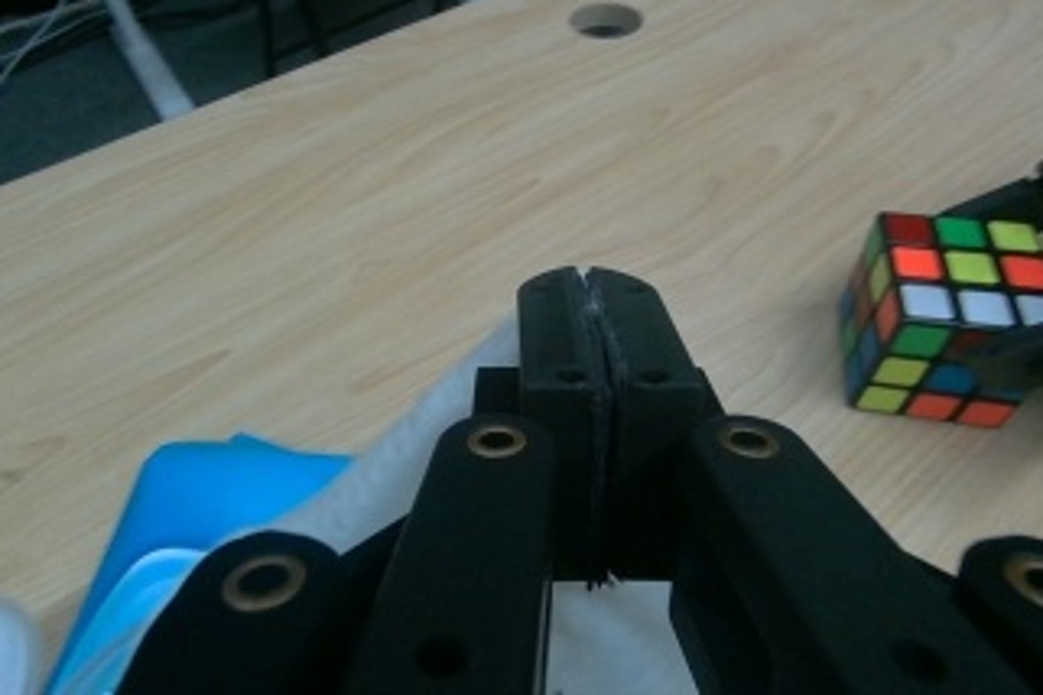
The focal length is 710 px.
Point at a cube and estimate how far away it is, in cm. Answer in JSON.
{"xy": [953, 280], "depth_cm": 24.4}
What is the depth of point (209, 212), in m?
0.374
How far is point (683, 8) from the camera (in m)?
0.488
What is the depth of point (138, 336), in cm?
32.1
